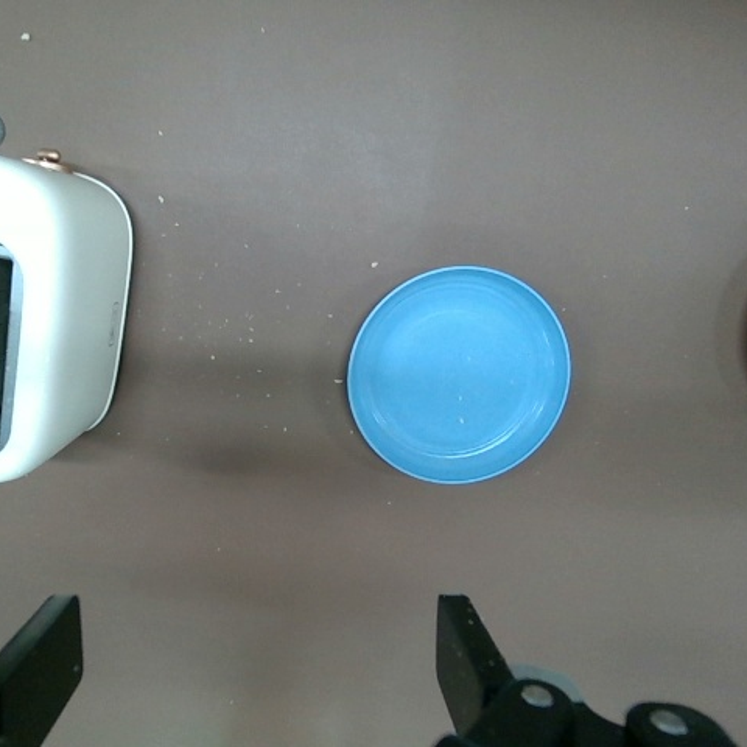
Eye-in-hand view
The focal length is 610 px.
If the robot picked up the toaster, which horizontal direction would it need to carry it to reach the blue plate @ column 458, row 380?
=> right
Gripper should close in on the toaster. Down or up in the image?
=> up
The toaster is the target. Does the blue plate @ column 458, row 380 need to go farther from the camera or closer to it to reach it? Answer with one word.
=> closer
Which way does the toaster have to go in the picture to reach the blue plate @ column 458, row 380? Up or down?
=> down
